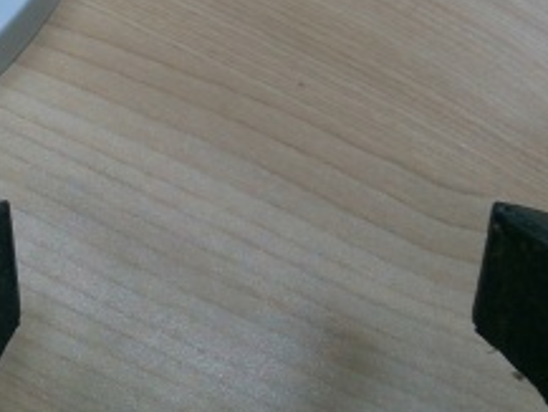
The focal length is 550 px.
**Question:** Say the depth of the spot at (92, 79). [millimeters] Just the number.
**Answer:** 133

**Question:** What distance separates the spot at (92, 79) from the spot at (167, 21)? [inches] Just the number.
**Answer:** 1.1

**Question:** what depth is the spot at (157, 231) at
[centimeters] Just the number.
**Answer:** 12.3

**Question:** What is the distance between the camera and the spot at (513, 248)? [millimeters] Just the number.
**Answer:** 88

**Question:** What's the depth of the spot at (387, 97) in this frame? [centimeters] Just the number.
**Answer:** 15.3

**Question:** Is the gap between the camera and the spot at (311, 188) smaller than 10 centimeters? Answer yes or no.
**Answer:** No.

